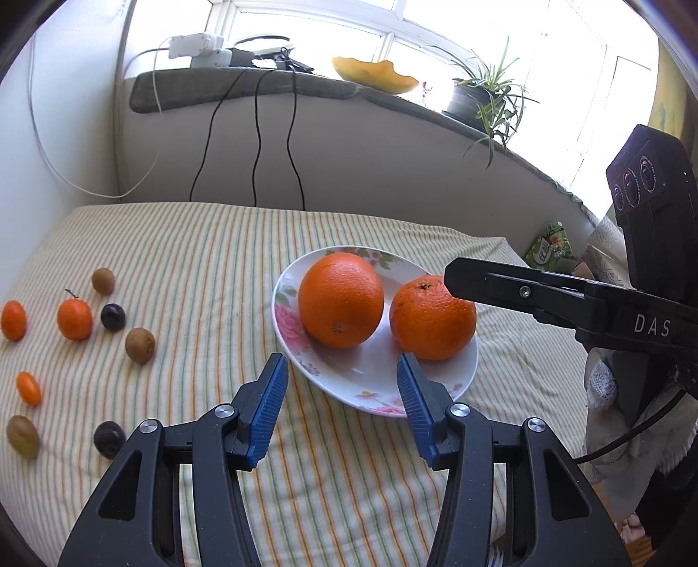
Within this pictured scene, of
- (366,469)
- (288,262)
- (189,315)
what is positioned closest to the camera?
(366,469)

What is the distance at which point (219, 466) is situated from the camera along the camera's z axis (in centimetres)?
5.2

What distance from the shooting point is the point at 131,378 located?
0.468ft

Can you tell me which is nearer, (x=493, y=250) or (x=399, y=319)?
(x=399, y=319)

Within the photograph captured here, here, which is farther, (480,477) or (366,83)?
(366,83)

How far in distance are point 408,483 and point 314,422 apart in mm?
80

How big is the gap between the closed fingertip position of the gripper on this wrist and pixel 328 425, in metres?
0.07

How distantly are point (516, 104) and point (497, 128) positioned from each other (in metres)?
0.20

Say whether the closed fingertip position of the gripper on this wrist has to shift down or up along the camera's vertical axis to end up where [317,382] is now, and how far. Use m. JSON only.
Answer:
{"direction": "down", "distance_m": 0.019}

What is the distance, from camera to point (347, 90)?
370 millimetres

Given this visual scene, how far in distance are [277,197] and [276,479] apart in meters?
0.47

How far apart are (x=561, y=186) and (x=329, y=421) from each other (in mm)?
905

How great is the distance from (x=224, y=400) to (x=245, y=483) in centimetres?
5.9

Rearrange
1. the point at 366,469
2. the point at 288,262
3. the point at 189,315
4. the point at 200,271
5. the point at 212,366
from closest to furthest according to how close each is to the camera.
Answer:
the point at 366,469, the point at 212,366, the point at 189,315, the point at 200,271, the point at 288,262

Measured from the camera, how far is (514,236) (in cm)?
70.1

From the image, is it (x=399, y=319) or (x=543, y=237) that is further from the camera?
(x=543, y=237)

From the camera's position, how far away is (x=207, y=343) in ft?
0.61

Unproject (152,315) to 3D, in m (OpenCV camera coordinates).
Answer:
(-0.165, 0.021, 0.187)

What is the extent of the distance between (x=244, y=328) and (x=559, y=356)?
393 mm

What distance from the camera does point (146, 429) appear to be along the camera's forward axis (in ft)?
0.20

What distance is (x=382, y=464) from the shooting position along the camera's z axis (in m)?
0.15

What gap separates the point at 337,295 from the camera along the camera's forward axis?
176 mm

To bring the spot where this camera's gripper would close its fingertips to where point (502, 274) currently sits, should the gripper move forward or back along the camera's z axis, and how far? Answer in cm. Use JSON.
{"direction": "back", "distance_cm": 2.6}

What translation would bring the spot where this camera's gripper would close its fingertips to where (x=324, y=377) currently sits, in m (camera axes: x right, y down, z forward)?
(-0.012, 0.020, 0.034)

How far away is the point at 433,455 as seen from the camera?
0.226ft

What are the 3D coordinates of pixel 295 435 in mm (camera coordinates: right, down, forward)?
(-32, 94, 156)

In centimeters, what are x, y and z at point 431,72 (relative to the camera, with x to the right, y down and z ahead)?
(31.8, -80.1, 70.6)
